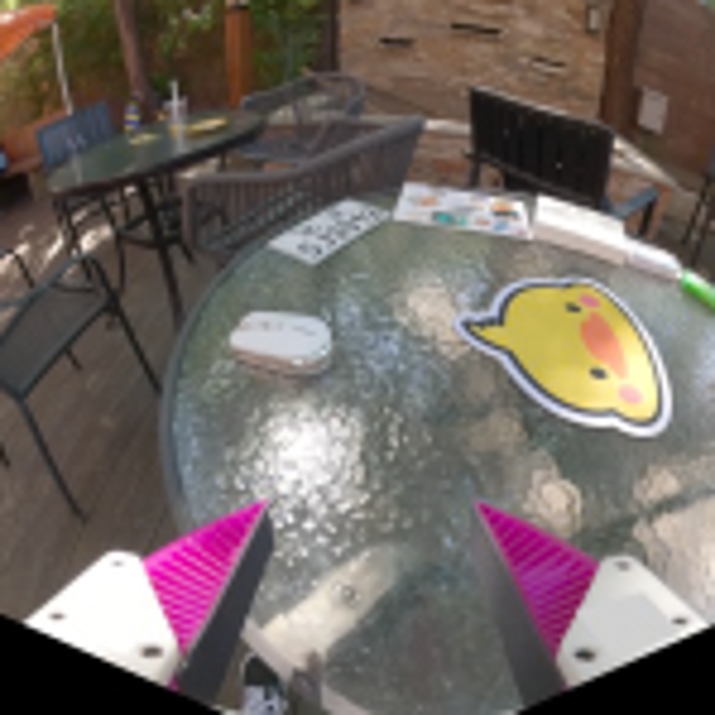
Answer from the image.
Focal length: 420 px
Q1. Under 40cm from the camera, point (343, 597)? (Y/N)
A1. Y.

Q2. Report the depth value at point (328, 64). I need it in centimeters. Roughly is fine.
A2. 329cm.

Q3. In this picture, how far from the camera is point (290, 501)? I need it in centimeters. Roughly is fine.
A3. 28cm.

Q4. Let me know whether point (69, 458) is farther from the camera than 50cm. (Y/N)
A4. Y.

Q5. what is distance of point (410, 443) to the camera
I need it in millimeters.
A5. 319mm.

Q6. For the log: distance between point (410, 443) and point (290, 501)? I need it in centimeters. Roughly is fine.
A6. 10cm.

